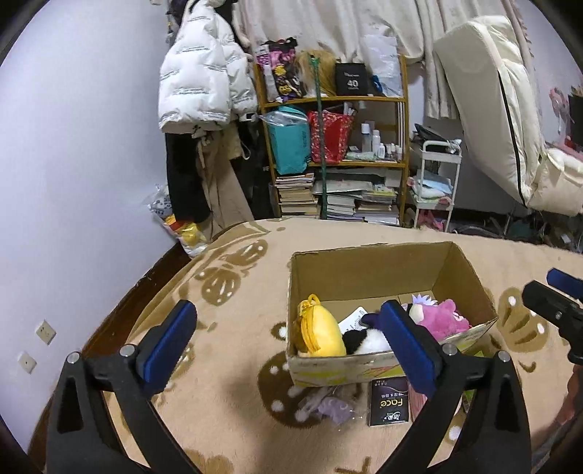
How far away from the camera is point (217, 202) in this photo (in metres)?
1.123

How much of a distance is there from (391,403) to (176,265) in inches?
51.79

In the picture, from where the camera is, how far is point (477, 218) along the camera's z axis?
3.750ft

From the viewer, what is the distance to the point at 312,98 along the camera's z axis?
2.876ft

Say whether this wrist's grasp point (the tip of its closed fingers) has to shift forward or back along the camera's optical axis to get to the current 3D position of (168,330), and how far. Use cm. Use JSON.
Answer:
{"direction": "back", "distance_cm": 5.4}

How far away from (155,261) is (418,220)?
1.481m

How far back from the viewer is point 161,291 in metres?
0.492

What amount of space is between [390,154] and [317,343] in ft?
3.480

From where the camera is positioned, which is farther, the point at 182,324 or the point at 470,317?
the point at 470,317

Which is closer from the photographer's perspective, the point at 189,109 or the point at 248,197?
the point at 189,109

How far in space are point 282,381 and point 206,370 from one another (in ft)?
0.368

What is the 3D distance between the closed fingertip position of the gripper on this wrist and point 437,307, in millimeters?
188

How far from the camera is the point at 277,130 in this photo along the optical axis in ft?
3.054

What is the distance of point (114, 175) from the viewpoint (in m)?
0.799

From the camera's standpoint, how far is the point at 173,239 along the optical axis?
1211 millimetres

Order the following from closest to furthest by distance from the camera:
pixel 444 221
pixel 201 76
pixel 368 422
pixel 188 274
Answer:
pixel 368 422, pixel 188 274, pixel 201 76, pixel 444 221

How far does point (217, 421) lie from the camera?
20.3cm

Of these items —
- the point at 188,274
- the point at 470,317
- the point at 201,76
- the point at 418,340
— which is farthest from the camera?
the point at 201,76

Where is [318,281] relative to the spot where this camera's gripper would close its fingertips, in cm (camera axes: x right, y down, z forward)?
(4.3, 2.6, 18.3)

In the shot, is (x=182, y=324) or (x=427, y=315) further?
(x=427, y=315)

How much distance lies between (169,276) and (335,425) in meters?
1.248

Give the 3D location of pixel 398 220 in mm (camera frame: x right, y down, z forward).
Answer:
(586, -97, 1104)

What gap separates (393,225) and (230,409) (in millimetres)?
1127

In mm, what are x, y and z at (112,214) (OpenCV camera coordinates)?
(-835, -111, 823)

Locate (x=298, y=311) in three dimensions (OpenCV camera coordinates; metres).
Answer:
(0.012, 0.091, 0.269)

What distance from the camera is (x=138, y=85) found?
781 millimetres

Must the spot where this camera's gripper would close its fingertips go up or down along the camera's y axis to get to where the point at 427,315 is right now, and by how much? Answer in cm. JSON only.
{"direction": "down", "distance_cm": 4.8}
